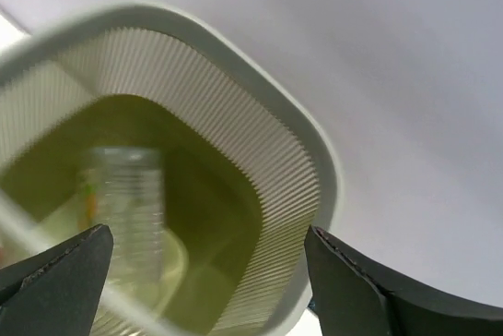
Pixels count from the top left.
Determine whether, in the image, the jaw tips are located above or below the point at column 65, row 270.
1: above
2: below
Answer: 1
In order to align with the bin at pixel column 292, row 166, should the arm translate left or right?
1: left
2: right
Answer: 2
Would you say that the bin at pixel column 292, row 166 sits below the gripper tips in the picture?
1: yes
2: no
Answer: 2
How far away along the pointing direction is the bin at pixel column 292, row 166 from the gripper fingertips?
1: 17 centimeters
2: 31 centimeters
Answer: 1
